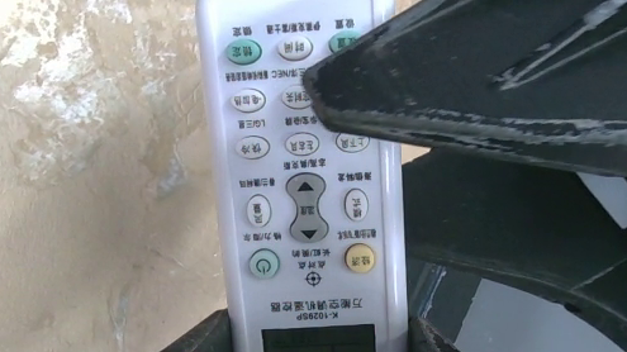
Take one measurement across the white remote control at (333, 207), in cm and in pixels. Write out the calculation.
Real span ≈ 4.7 cm
Endpoints: (218, 213), (401, 204)
Span in pixels = √((401 - 218)² + (213 - 204)²) = 183 px
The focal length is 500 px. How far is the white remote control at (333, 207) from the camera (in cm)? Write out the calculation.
Depth = focal length × real span / span in pixels = 500 × 4.7 / 183 = 12.8 cm
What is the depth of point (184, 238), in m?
0.248
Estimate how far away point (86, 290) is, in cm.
21.6
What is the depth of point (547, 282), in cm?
14.2
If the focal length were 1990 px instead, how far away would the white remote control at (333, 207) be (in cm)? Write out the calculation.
Depth = focal length × real span / span in pixels = 1990 × 4.7 / 183 = 51.1 cm
